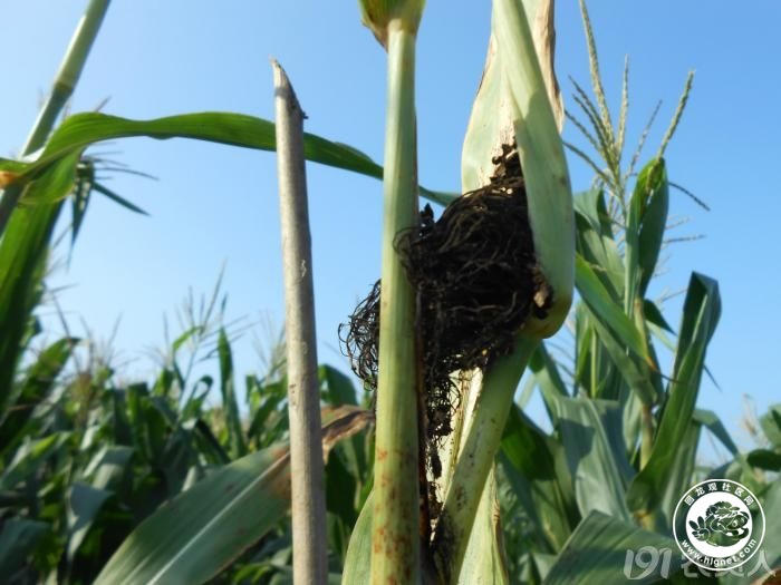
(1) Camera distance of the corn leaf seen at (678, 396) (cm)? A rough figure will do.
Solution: 144 cm
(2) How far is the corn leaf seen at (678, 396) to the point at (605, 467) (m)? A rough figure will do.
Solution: 0.19 m
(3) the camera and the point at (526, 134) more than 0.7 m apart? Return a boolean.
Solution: true
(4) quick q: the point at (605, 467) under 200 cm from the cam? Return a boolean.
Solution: true
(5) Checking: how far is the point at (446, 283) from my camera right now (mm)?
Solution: 850 mm
